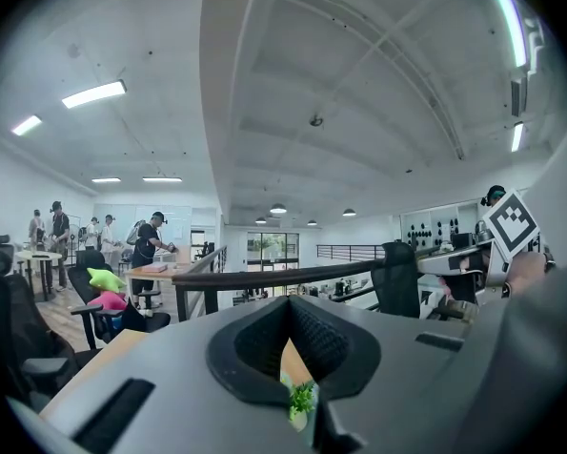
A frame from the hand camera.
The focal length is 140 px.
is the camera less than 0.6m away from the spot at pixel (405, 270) No
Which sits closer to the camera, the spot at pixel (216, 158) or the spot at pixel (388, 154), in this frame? The spot at pixel (216, 158)
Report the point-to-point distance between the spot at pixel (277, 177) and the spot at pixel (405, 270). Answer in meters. 4.57m
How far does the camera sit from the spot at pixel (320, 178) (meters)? 4.97m
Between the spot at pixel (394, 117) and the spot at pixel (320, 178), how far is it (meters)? 3.07m
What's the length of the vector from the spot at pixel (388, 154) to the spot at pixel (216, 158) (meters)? 4.44m
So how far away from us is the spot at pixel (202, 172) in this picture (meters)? 4.11m
